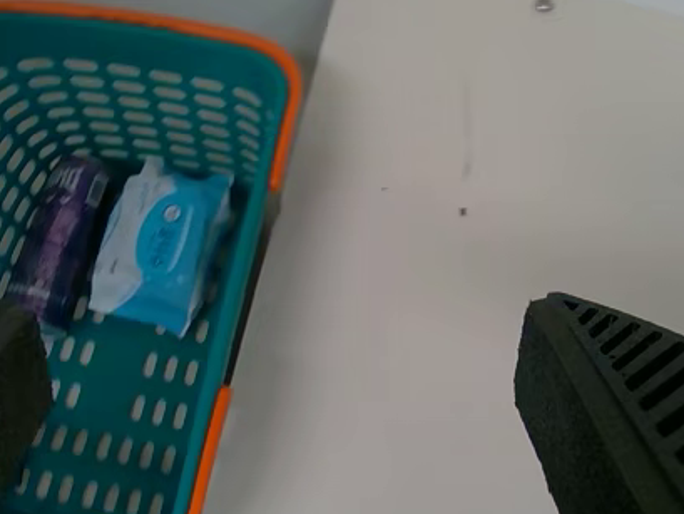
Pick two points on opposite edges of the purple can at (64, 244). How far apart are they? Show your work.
Physical size: about 5.3 cm
Endpoints: (28, 232), (90, 253)
Size in pixels = sqrt((90 - 28)^2 + (253 - 232)^2) = 65 px
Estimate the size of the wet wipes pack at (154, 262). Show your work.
Physical size: about 13.4 cm
Endpoints: (137, 320), (182, 174)
Size in pixels = sqrt((182 - 137)^2 + (320 - 174)^2) = 153 px
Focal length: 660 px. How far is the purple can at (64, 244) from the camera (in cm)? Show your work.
Distance = focal length * physical size / size in pixels = 660 * 5.3 / 65 = 53.8 cm
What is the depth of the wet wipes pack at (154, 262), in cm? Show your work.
Distance = focal length * physical size / size in pixels = 660 * 13.4 / 153 = 57.8 cm
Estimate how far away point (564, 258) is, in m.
0.452
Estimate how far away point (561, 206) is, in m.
0.467
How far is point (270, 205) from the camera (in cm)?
45.8
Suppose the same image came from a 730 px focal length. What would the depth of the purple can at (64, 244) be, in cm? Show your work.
Distance = focal length * physical size / size in pixels = 730 * 5.3 / 65 = 59.5 cm
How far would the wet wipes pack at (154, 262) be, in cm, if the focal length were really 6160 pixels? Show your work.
Distance = focal length * physical size / size in pixels = 6160 * 13.4 / 153 = 539.5 cm
